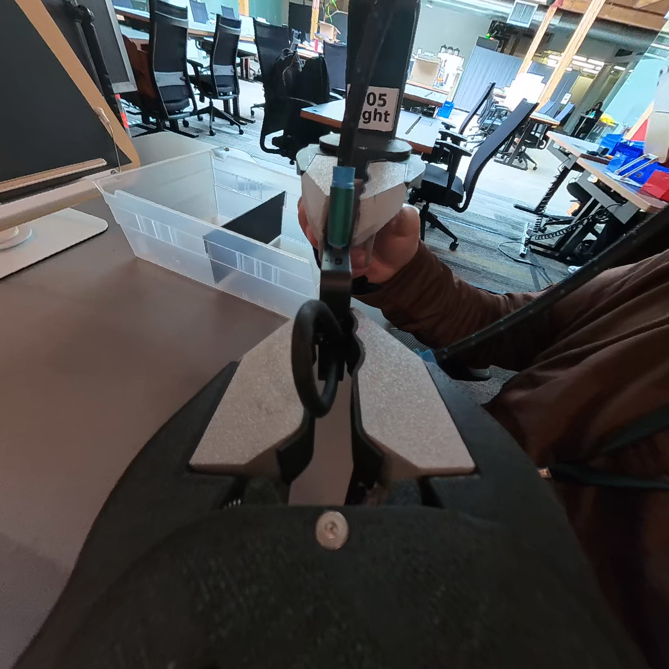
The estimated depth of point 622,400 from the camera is 9 inches.
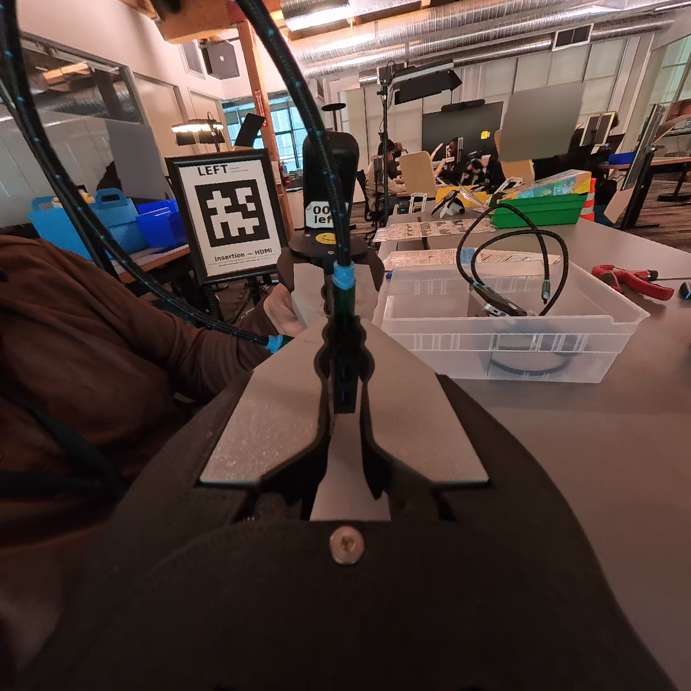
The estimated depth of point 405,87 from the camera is 54 inches.
